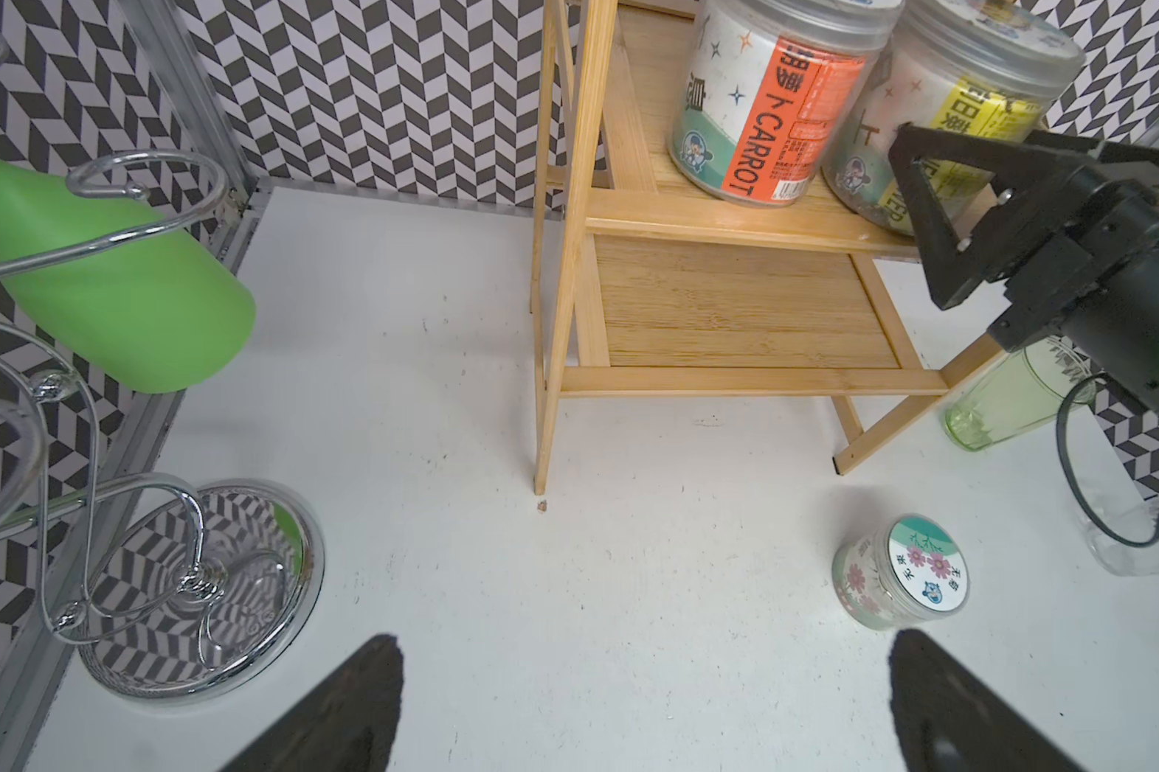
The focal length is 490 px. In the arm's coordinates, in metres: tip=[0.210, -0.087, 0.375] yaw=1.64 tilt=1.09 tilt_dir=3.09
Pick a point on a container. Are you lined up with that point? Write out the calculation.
Container: at (797, 11)
Spot straight below the gripper: (520, 711)
Gap right in the picture ≈ 0.059 m
Gap up in the picture ≈ 0.195 m
Picture right, in the arm's axes = (cos(yaw), sin(yaw)) = (cos(1.64), sin(1.64)) = (-0.069, 0.998)
Picture up, in the arm's axes = (-sin(yaw), cos(yaw)) = (-0.998, -0.069)
Move = gap right * picture right + gap up * picture up = 0.059 * (-0.069, 0.998) + 0.195 * (-0.998, -0.069) = (-0.199, 0.045) m
Target = tip + move = (0.210, -0.087) + (-0.199, 0.045) = (0.011, -0.042) m
Length of the move = sqrt((-0.199)^2 + 0.045^2) = 0.204 m
Lined up (within 0.02 m)? 0.204 >= 0.02, so no
